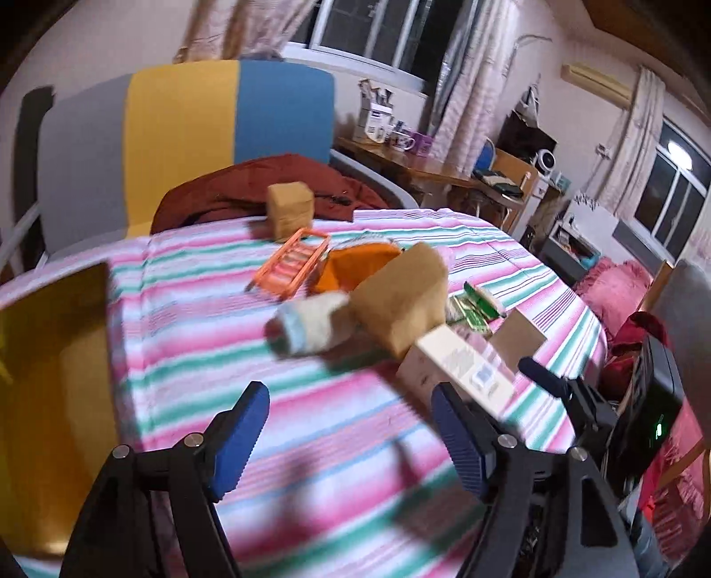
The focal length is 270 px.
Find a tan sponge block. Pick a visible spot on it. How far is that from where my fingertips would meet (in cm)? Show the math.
Where the fingertips would meet: at (349, 382), depth ≈ 13.1 cm
Tan sponge block: at (401, 302), depth ≈ 20.3 cm
Ahead = object depth − fingertip depth = 20.3 − 13.1 = 7.2 cm
Right of the fingertips ≈ 3.9 cm
Down from the fingertips ≈ -4.1 cm
Distance = √(ahead² + right² + down²) = √(7.2² + 3.9² + (-4.1)²) = 9.2 cm
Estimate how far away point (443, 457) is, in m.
0.20
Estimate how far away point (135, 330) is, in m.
0.22
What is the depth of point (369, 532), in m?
0.14
